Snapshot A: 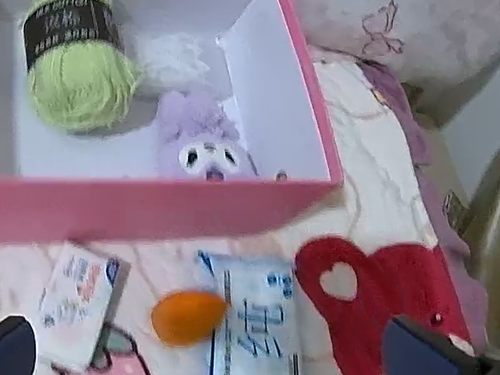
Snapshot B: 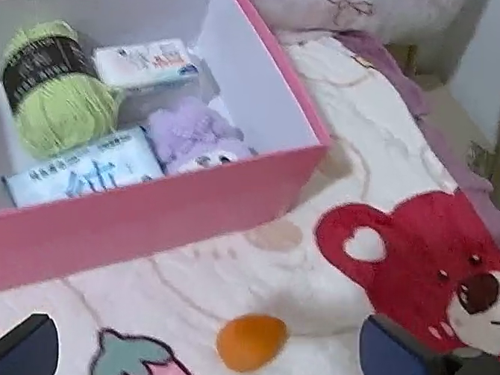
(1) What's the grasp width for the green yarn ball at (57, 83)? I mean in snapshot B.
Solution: 7.3 cm.
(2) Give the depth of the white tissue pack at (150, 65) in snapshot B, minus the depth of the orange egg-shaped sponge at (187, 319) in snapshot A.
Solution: 7.5 cm.
